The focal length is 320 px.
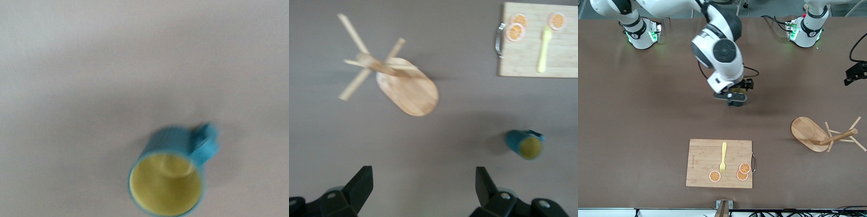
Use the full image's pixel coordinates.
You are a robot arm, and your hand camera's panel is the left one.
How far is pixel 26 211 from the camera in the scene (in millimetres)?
491

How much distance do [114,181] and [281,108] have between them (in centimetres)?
24.5

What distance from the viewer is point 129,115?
0.417 metres

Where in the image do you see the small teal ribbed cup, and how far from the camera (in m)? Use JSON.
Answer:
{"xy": [170, 178], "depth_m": 0.399}

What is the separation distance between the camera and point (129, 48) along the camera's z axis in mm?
393

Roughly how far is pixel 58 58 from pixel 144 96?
11.9 centimetres

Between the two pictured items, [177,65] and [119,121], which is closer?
[177,65]

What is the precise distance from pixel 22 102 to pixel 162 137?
0.200 m

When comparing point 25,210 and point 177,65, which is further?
point 25,210

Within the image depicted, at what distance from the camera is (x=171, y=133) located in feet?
1.281

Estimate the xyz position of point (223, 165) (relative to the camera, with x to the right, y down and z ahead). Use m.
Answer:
(0.104, 0.075, 0.409)

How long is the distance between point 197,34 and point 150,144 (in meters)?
0.143

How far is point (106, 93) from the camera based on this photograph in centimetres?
41.4

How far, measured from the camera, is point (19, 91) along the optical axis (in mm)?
436

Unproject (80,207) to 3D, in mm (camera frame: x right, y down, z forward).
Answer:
(-93, 146, 472)

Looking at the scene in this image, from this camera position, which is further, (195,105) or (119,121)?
(119,121)

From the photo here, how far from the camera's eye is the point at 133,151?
1.411 ft

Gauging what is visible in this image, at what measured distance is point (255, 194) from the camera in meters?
0.411
